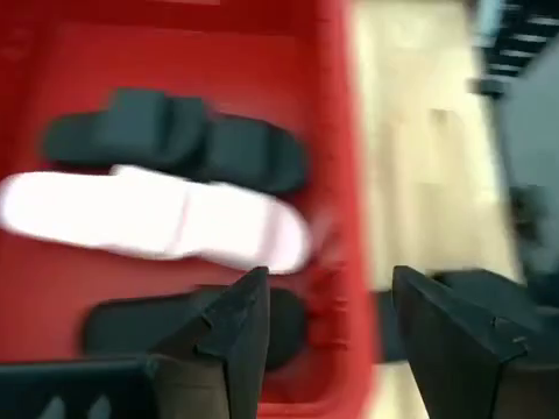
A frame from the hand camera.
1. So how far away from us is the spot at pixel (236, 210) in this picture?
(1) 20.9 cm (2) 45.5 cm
2
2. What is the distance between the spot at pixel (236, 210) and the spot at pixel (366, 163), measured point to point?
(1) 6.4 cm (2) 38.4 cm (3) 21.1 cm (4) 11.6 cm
3
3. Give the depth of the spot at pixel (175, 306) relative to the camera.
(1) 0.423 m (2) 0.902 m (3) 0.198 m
1
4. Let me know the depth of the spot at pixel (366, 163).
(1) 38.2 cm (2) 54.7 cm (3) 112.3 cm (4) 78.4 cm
2
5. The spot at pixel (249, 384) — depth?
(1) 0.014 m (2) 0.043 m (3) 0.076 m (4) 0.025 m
3
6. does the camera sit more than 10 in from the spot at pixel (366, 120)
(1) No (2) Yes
2
